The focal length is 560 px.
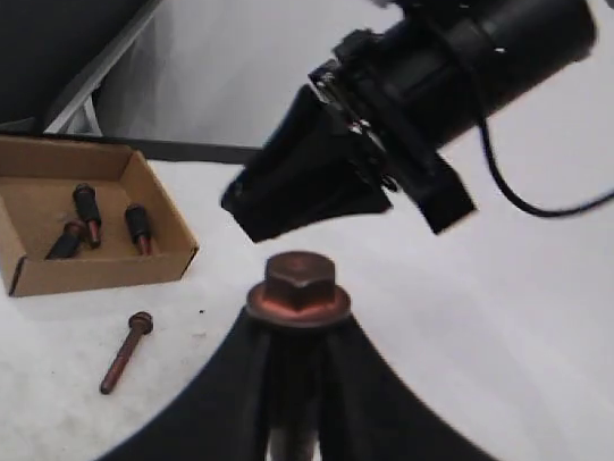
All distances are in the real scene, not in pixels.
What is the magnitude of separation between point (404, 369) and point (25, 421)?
0.355 m

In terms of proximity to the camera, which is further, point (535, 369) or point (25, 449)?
point (535, 369)

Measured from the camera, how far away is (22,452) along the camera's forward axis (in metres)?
0.339

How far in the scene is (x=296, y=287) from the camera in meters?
0.098

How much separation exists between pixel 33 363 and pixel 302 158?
0.846ft

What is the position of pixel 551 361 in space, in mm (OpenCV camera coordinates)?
(310, 166, 742)

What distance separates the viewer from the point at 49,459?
34.4 cm

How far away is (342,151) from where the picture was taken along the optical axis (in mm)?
254

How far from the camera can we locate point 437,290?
0.754 metres

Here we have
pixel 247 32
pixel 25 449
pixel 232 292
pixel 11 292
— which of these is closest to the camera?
pixel 25 449

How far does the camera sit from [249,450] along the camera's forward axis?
71mm

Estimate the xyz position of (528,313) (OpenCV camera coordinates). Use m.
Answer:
(0.304, 0.114, 0.795)

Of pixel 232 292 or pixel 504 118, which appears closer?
pixel 232 292

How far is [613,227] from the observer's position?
2.300 ft

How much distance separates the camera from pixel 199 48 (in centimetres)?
120.8

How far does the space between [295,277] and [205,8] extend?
1195 millimetres

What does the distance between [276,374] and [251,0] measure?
1085 millimetres

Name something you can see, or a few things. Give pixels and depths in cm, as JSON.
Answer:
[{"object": "copper bolt", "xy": [297, 291], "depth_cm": 9.8}, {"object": "box", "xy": [98, 270], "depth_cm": 45.3}]
